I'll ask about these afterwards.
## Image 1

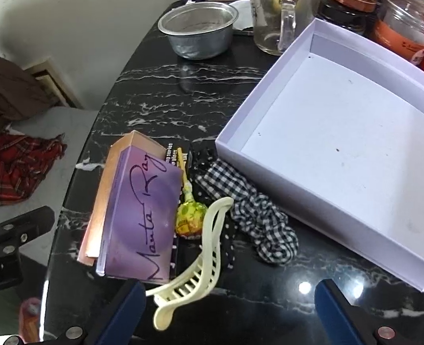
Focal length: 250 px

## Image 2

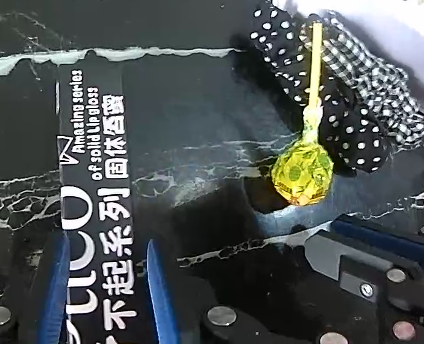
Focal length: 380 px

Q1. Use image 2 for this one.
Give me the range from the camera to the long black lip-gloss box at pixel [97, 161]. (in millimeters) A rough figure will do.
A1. 148

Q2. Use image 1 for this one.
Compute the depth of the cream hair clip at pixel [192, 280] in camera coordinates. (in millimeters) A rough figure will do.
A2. 153

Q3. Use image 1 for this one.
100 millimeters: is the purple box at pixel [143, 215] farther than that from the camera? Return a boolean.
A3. True

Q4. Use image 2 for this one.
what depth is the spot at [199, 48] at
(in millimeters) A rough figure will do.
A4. 175

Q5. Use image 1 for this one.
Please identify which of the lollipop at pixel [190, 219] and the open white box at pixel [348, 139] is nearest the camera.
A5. lollipop

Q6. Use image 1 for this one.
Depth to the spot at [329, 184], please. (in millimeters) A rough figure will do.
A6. 200

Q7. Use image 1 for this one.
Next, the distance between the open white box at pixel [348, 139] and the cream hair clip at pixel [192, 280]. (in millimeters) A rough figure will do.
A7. 194

